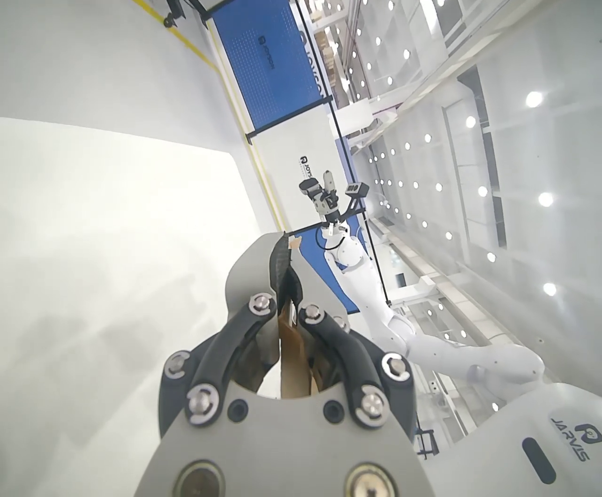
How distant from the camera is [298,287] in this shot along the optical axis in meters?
0.105

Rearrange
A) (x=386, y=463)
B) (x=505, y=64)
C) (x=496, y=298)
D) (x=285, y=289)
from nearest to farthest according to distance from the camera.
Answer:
(x=386, y=463)
(x=285, y=289)
(x=505, y=64)
(x=496, y=298)

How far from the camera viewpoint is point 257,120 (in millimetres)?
2877

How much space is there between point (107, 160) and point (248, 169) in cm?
255.8

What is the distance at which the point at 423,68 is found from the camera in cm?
395.2

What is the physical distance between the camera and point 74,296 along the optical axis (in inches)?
7.76

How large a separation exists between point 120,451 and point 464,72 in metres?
5.942

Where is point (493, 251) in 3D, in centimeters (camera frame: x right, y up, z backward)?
(420.6, 3.4, -438.5)

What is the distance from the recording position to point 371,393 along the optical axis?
0.192 ft

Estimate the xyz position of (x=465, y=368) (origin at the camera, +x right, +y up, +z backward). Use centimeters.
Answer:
(43.0, -28.0, -51.8)

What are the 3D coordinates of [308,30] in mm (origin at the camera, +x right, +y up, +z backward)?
(249, 2601, -2486)

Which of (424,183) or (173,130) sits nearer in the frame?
(173,130)

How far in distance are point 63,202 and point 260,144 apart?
3127mm

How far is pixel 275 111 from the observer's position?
2.796 metres

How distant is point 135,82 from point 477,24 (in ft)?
14.617

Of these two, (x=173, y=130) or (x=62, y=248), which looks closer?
(x=62, y=248)

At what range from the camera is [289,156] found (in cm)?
296.2

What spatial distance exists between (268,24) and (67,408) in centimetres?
363.7

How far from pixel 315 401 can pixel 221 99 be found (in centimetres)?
307.6

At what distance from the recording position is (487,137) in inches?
148.62

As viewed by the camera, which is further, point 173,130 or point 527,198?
point 527,198

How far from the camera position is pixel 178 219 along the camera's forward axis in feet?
1.216

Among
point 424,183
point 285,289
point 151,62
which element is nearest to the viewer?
point 285,289
